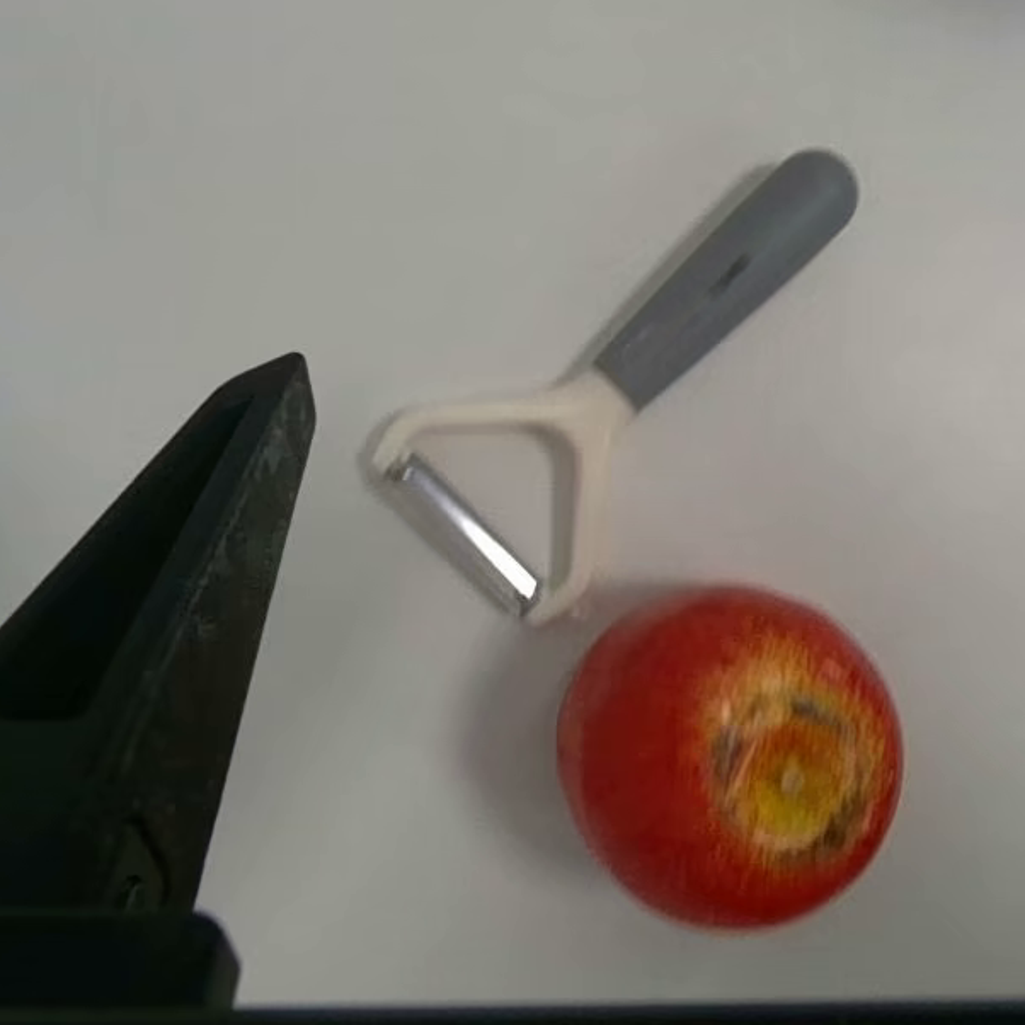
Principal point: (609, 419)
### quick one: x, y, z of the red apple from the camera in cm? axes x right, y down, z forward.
(2.4, 6.3, 22.7)

